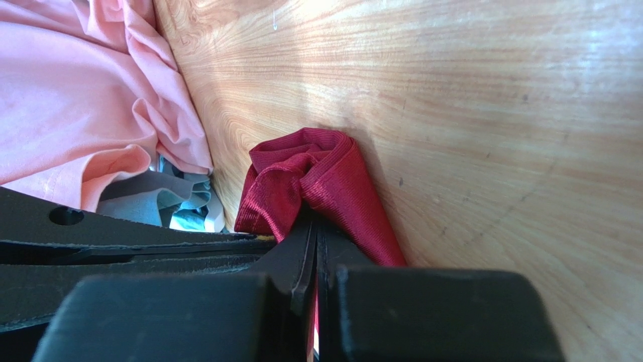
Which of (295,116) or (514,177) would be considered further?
(295,116)

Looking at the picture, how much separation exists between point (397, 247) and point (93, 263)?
102 millimetres

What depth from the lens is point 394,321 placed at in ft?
0.102

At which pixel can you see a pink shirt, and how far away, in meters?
(75, 98), 0.358 meters

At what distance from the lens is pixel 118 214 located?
294 mm

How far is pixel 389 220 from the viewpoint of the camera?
118 mm

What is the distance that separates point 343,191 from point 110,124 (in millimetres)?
337

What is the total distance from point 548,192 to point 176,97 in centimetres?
38.3

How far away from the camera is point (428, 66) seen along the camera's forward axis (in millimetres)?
81

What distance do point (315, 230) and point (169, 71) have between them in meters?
0.334

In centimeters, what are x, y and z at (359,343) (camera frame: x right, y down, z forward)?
(0.4, 1.5, 3.0)

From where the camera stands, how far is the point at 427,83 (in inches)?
3.26

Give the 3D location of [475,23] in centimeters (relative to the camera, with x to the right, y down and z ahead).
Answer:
(3.3, -3.3, 6.7)

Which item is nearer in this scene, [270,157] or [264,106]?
[270,157]

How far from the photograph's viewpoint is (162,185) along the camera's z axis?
0.336 meters

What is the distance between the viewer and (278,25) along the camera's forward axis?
0.140m

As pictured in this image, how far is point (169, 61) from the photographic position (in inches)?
14.89

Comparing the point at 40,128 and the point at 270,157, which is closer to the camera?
the point at 270,157
